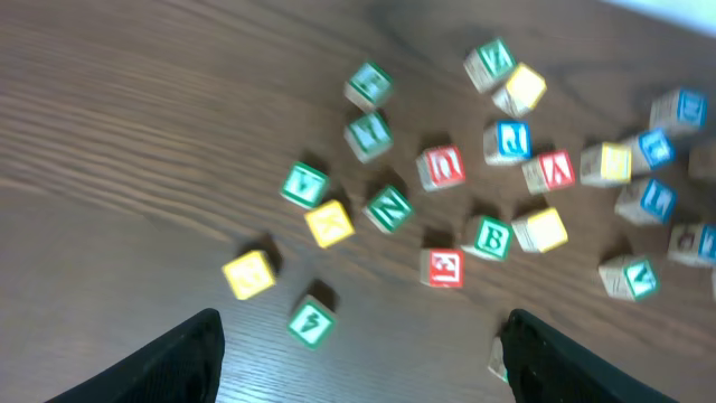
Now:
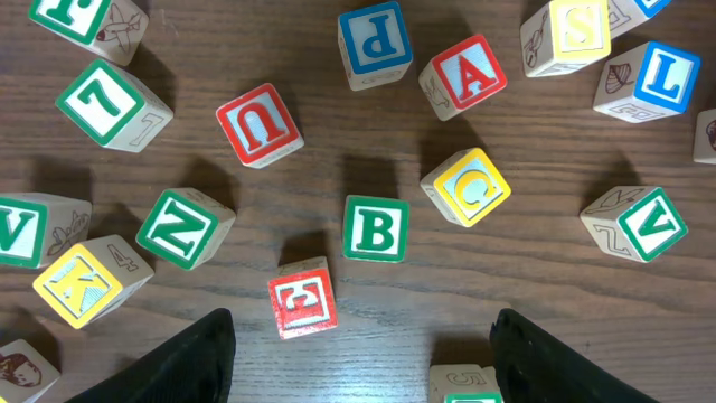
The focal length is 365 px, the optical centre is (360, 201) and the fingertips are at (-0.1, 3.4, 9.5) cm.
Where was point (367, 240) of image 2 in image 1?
[488, 243]
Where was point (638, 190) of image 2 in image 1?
[634, 257]
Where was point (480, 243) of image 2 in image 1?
[539, 269]
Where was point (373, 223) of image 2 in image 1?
[493, 234]
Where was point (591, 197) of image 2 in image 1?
[605, 259]
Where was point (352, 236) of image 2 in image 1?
[480, 238]
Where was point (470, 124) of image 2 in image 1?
[546, 200]
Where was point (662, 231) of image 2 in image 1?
[646, 283]
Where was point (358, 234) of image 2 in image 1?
[483, 238]
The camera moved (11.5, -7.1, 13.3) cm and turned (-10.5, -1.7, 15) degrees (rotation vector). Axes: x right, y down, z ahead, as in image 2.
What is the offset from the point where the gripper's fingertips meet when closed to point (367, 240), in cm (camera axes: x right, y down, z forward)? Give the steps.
Match in image 1: (488, 243)
Lens distortion: small
Corrected for the turn = (488, 243) rotated by (10.5, 1.7, -15) degrees = (499, 140)
Disparity in x = 499 − 367 = 132 px
Pixels from centre = 499 − 360 = 139 px
Depth = (focal length × move right − pixels from centre × move ahead) / disparity = (365 × 11.5 − 139 × 13.3) / 132 = (4197.5 − 1848.7) / 132 = 2348.8 / 132 = 17.8 cm
Right of the camera = (x − centre x) × depth / focal length = (367 − 360) × 17.8 / 365 = 0.3 cm
Down from the camera = (y − centre y) × depth / focal length = (240 − 201) × 17.8 / 365 = 1.9 cm
Offset = (right, down, depth) − fingertips = (0.3, 1.9, 17.8) − (-0.1, 3.4, 9.5) = (0.4, -1.5, 8.3) cm
Would closing now pinch that exact spot? no
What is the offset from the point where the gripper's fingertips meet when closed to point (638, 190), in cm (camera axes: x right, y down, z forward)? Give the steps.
Match in image 1: (634, 257)
Lens distortion: small
Corrected for the turn = (634, 257) rotated by (10.5, 1.7, -15) degrees = (650, 115)
Disparity in y = 115 − 190 = -75 px
Pixels from centre = 115 − 201 = -86 px
Depth = (focal length × move down − pixels from centre × move ahead) / disparity = (365 × (-7.1) − (-86) × 13.3) / (-75) = (-2591.5 − (-1143.8)) / (-75) = -1447.7 / (-75) = 19.3 cm
Right of the camera ≈ 14.9 cm
Down from the camera ≈ -0.6 cm
Offset = (right, down, depth) − fingertips = (14.9, -0.6, 19.3) − (-0.1, 3.4, 9.5) = (15.0, -4.0, 9.8) cm
Would closing now pinch that exact spot? no
